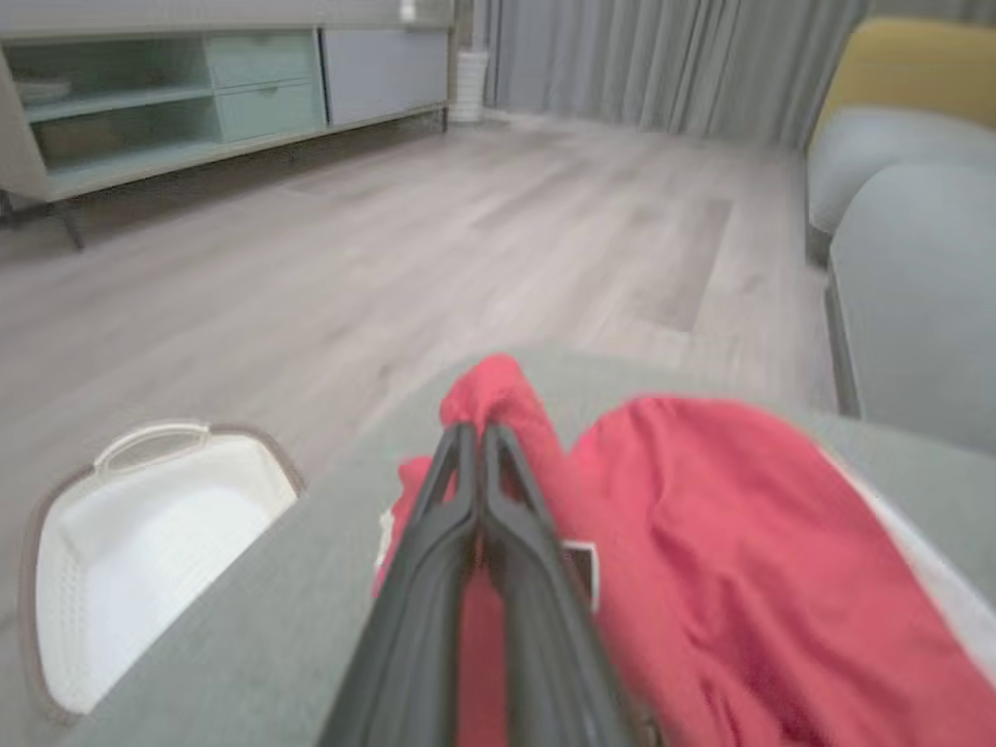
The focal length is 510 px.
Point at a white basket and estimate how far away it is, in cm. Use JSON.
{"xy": [144, 540], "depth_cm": 53.9}
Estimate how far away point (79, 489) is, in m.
0.510
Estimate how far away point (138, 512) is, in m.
0.547
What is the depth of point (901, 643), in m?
0.174
